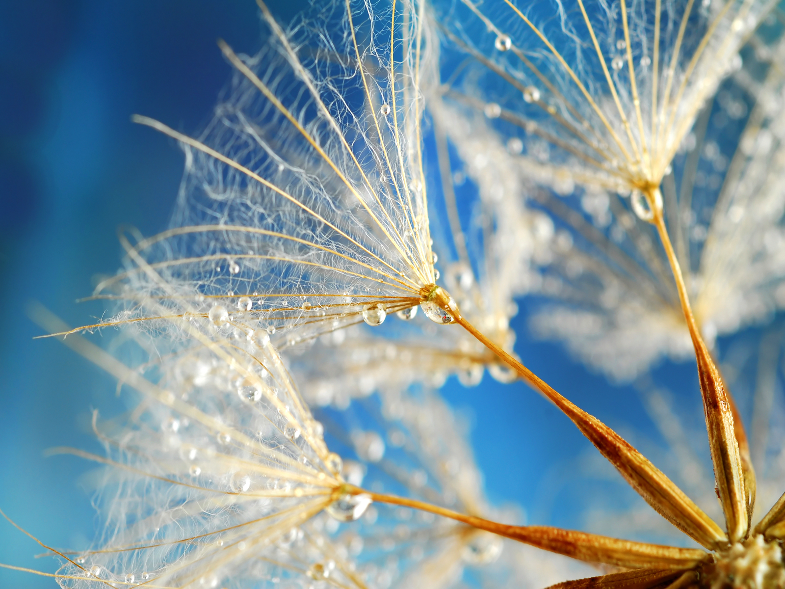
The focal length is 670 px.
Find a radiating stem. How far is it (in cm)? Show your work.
Pixel: (563, 539)
Edge pixels: (347, 489), (702, 561)
Span in the image = √((702 − 347)² + (561 − 489)²) = 362 px
Physical span ≈ 1.6 cm
Depth = focal length × physical span ÷ span in the image = 670 × 1.6 ÷ 362 = 3.0 cm
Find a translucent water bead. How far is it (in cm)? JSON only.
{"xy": [349, 506], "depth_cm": 3.3}
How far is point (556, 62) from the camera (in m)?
0.044
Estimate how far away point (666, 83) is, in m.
0.044
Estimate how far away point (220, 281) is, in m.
0.038
